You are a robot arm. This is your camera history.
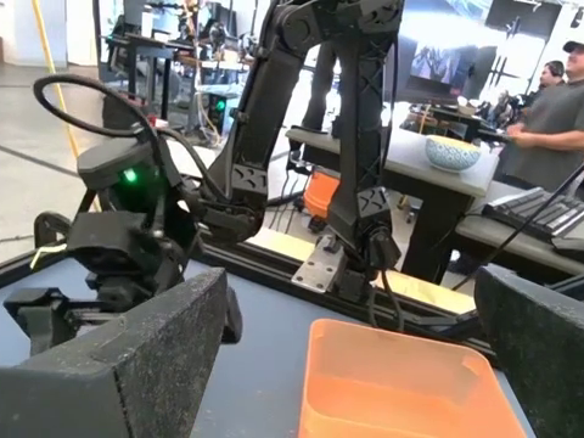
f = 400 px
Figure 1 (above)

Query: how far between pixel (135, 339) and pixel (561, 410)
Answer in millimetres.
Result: 80
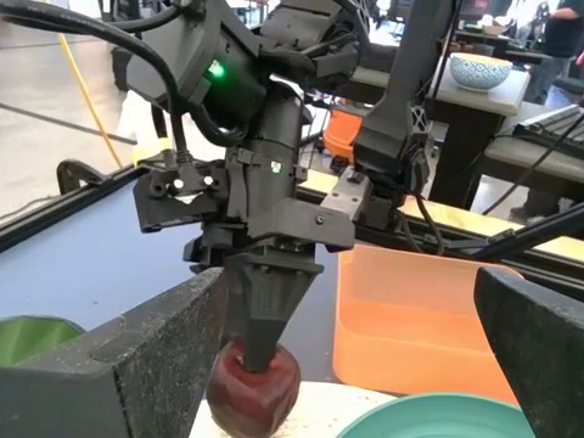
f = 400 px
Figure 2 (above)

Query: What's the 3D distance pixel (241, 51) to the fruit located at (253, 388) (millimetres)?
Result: 217
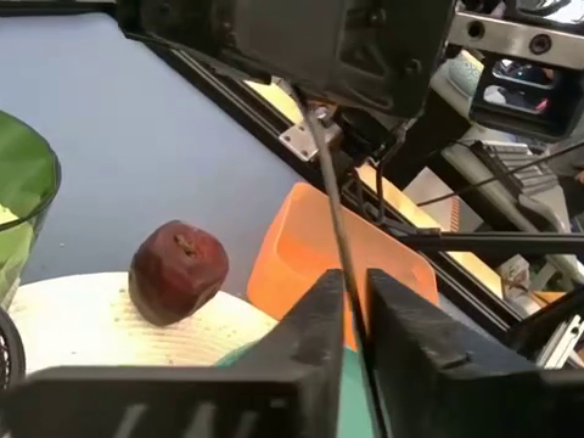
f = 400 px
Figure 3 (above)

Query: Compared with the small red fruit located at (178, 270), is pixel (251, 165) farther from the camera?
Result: Yes.
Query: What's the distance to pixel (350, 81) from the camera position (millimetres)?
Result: 128
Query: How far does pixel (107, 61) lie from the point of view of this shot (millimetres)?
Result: 472
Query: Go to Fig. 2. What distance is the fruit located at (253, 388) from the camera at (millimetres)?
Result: 252
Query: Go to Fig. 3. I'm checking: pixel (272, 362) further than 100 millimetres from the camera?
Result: No.
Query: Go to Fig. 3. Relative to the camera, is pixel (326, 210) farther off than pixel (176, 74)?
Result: No.
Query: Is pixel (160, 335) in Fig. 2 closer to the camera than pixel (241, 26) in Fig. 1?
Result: Yes.
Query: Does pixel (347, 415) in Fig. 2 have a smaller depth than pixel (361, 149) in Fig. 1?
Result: Yes.
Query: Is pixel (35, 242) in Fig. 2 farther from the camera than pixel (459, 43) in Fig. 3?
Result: Yes.
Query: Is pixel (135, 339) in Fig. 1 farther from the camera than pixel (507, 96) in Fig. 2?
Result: No.
